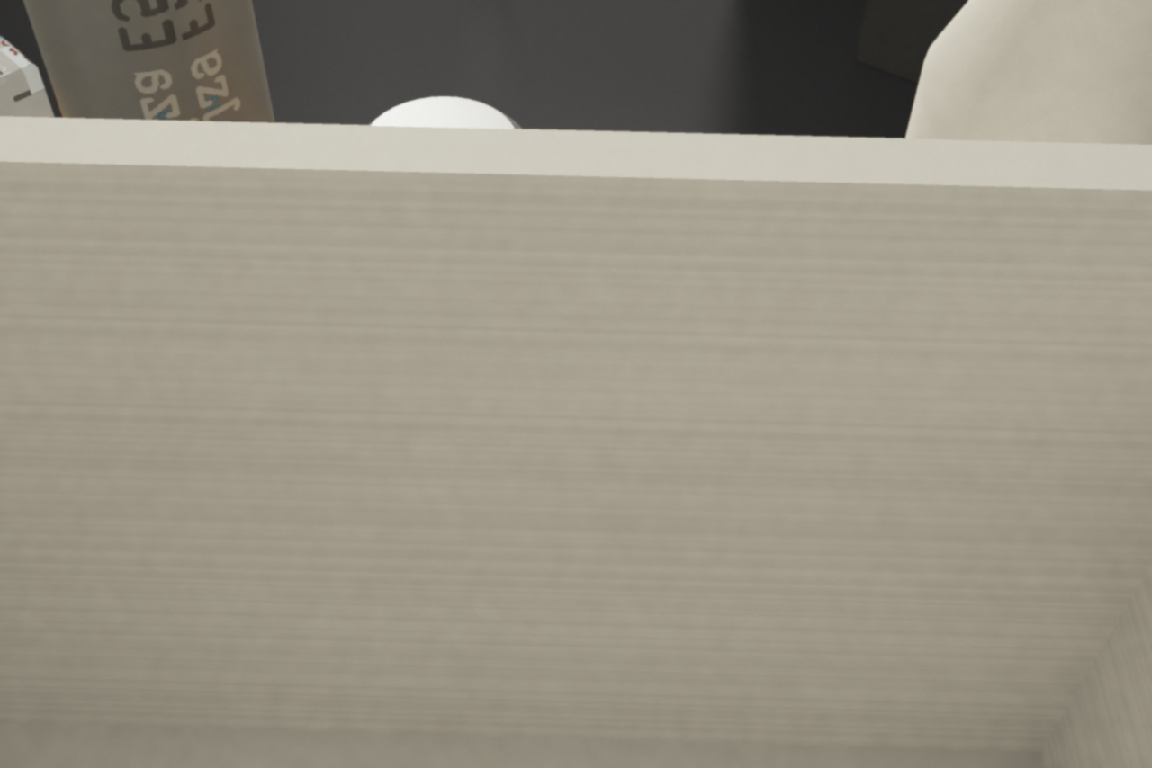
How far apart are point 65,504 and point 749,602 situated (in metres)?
0.17

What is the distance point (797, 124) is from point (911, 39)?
0.707 ft

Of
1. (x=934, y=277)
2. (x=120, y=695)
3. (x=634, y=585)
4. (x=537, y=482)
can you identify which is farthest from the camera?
(x=120, y=695)

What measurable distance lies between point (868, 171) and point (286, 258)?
11.2 cm

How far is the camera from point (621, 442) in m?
0.30

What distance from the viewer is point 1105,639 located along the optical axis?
35.2cm

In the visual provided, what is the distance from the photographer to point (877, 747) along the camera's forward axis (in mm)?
401

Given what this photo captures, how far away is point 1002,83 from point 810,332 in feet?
0.26

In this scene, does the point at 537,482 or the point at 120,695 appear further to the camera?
the point at 120,695

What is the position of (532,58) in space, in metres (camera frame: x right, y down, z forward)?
(-0.066, -0.494, 2.005)

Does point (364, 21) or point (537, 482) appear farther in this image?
point (364, 21)

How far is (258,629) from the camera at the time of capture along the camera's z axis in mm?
359

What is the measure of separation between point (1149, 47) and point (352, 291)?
0.571 feet

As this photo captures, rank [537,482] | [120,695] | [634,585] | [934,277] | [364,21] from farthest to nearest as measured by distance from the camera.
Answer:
[364,21], [120,695], [634,585], [537,482], [934,277]

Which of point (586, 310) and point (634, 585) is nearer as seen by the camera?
point (586, 310)

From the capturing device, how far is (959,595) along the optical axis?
33.9 centimetres

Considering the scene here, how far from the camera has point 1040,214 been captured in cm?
24.4

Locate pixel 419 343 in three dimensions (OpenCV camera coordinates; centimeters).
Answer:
(-3.2, -0.8, 27.4)

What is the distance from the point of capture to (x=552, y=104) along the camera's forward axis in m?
1.93

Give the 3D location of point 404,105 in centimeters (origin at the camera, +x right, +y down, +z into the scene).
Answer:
(-5.1, -8.3, 39.6)

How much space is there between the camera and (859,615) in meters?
0.35

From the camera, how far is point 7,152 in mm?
243

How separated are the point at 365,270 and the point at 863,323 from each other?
0.10m
